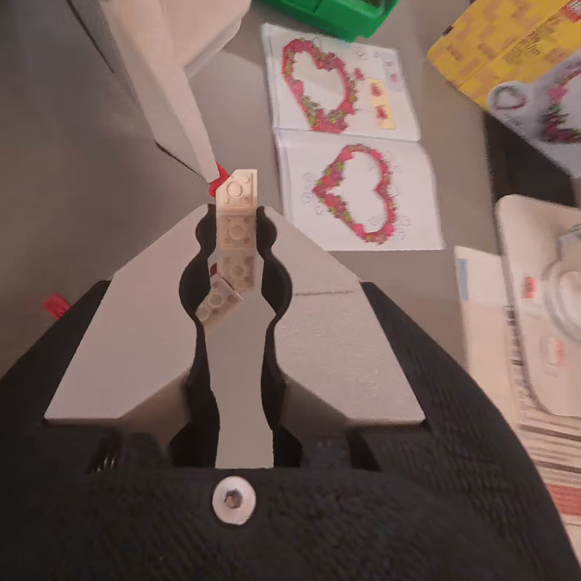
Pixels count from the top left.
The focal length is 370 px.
<question>How far is the spot at (535, 226) from me, looking through this camera?</question>
<answer>approximately 45.2 cm</answer>
<question>What's the distance to the spot at (553, 191) from the camera position?</question>
<answer>approximately 48.6 cm</answer>
<question>which is deeper the spot at (22, 350) or the spot at (354, 44)</question>
<answer>the spot at (354, 44)</answer>
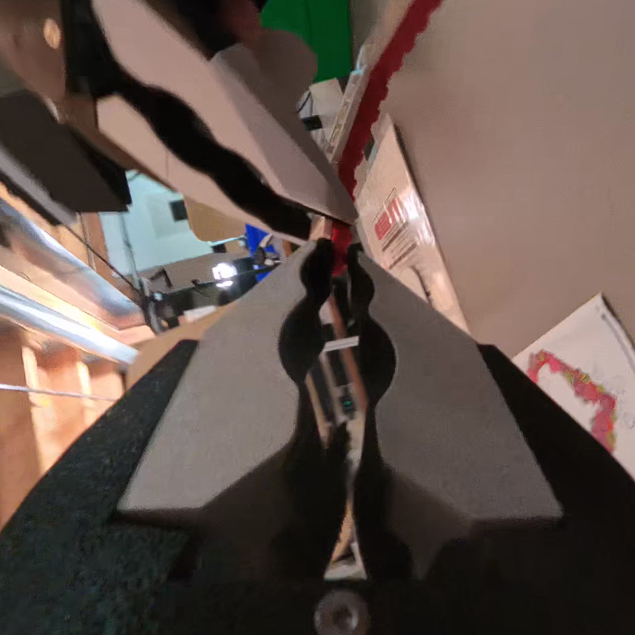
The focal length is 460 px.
<question>How far is the spot at (536, 56) from me, looking through this camera?</question>
<answer>approximately 25.4 cm</answer>
<question>What's the distance to the spot at (266, 401) from the camera position?</question>
<answer>approximately 8.2 cm</answer>
<question>which is deeper the spot at (551, 206) or the spot at (301, 84)</question>
<answer>the spot at (551, 206)</answer>
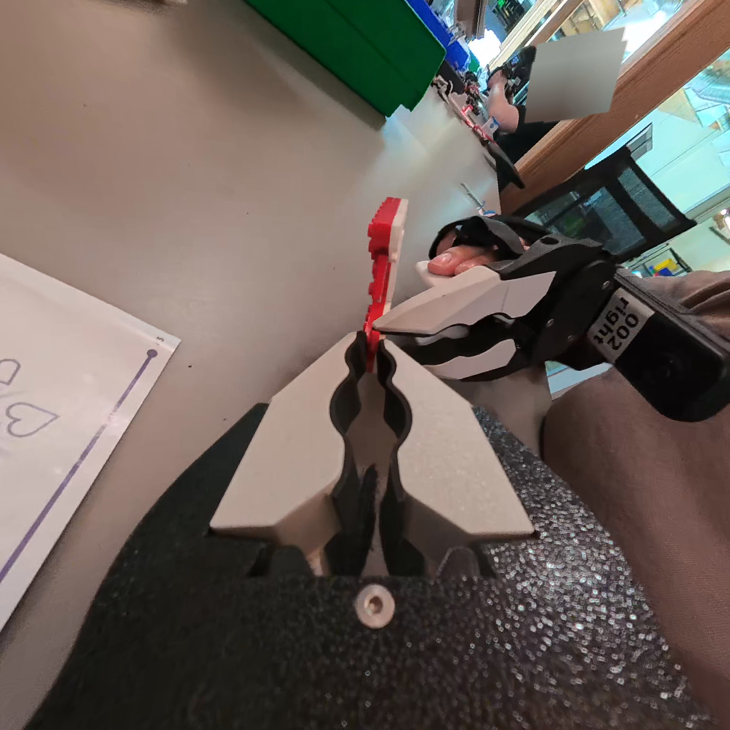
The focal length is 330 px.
<question>How far is the spot at (362, 15) from me, looking through this camera?</question>
<answer>approximately 38.4 cm</answer>
<question>What's the distance to the spot at (133, 430) from the camera position?</question>
<answer>approximately 11.4 cm</answer>
<question>which is deeper the spot at (166, 367) or the spot at (525, 263)</question>
<answer>the spot at (525, 263)</answer>
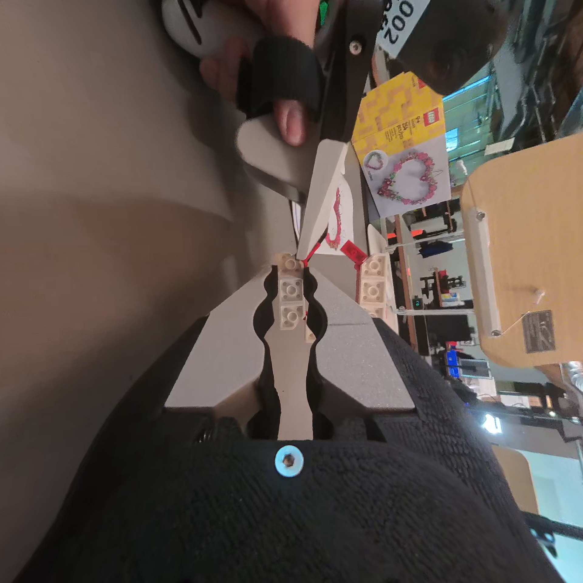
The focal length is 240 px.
<question>How far is the spot at (288, 403) from me, looking through this camera?</question>
<answer>approximately 19.1 cm</answer>
<question>What's the distance to the spot at (82, 151) from the camera position?</question>
<answer>approximately 10.0 cm</answer>
<question>which is deeper the spot at (83, 21) or the spot at (480, 554)</question>
<answer>the spot at (83, 21)</answer>
